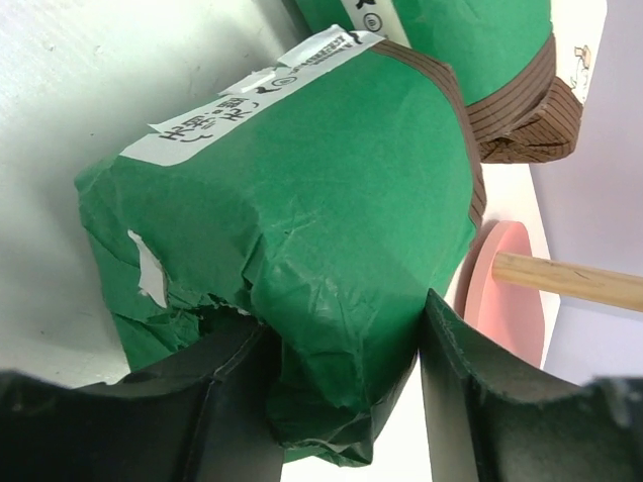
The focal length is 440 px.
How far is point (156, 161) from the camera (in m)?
0.106
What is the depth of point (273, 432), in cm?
9.4
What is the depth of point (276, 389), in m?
0.098
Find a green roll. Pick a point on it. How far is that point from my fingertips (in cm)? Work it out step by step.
Where the fingertips would meet: pixel (357, 294), depth ~ 14.9 cm
Green roll: pixel (301, 199), depth ~ 10.2 cm
Ahead = object depth - fingertip depth = 10.2 - 14.9 = -4.7 cm
Right of the fingertips ~ -1.1 cm
Down from the fingertips ~ -2.7 cm
Distance = sqrt(ahead**2 + right**2 + down**2) = sqrt((-4.7)**2 + (-1.1)**2 + (-2.7)**2) = 5.5 cm
